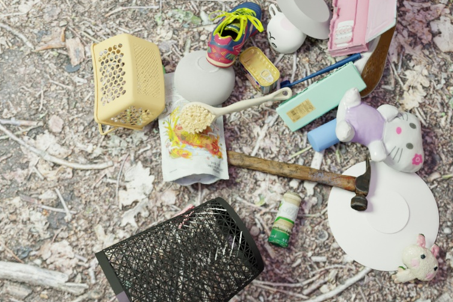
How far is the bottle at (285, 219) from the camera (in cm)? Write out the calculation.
Opposite edges: (293, 192), (276, 245)
Physical span ≈ 11.3 cm
Apparent span = sqrt((293 - 276)^2 + (245 - 192)^2) = 56 px
Focal length ≈ 550 px
Depth = focal length * physical span / apparent span = 550 * 11.3 / 56 = 111.0 cm
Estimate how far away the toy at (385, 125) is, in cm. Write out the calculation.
Opposite edges: (337, 111), (424, 152)
Physical span ≈ 19.7 cm
Apparent span = sqrt((424 - 337)^2 + (152 - 111)^2) = 96 px
Depth = focal length * physical span / apparent span = 550 * 19.7 / 96 = 112.9 cm
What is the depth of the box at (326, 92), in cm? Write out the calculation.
Opposite edges: (282, 120), (359, 73)
Physical span ≈ 18.9 cm
Apparent span = sqrt((359 - 282)^2 + (120 - 73)^2) = 90 px
Depth = focal length * physical span / apparent span = 550 * 18.9 / 90 = 115.5 cm
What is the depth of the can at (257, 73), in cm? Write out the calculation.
Opposite edges: (242, 51), (275, 88)
Physical span ≈ 10.9 cm
Apparent span = sqrt((275 - 242)^2 + (88 - 51)^2) = 50 px
Depth = focal length * physical span / apparent span = 550 * 10.9 / 50 = 119.9 cm
